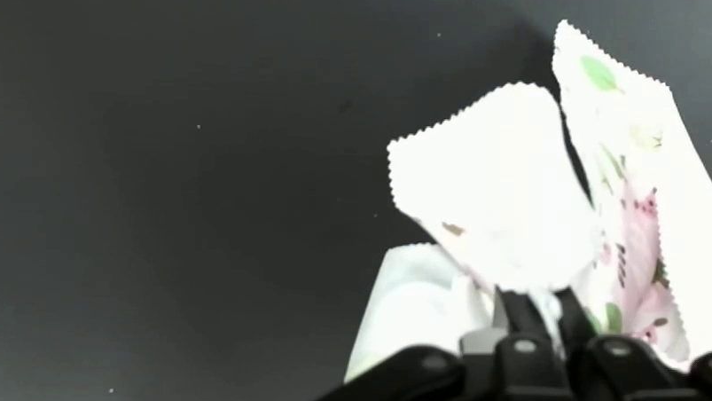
Question: How far is point (370, 109) from where the picture was taken? Reply in plain English.
Answer: Depth: 30.2 cm.

Question: I need to know: is point (121, 302) nearer the camera than point (253, 80) is?
Answer: No

Question: Distance of point (253, 80) relative to point (700, 4)? Reply in plain English.
Answer: Around 19.6 cm, point to point.

Question: Which is more close to camera, point (124, 272) or point (543, 387)? Reply in plain English.
Answer: Pretty sure it's point (543, 387).

Question: Give an estimate of the distance between point (22, 201) and point (370, 109). Reply in plain English.
Answer: It's about 18.1 cm.

Question: Find the distance between point (700, 4) and the camera. Reply in plain English.
Answer: I'd estimate 26.7 cm.

